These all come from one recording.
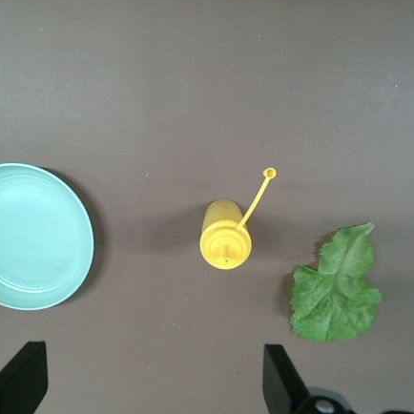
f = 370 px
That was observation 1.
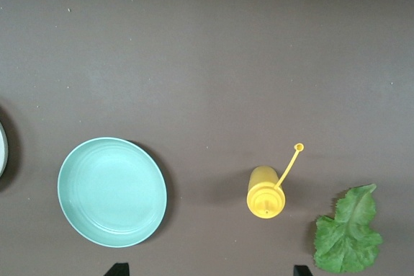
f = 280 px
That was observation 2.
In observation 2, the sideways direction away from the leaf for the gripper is left.
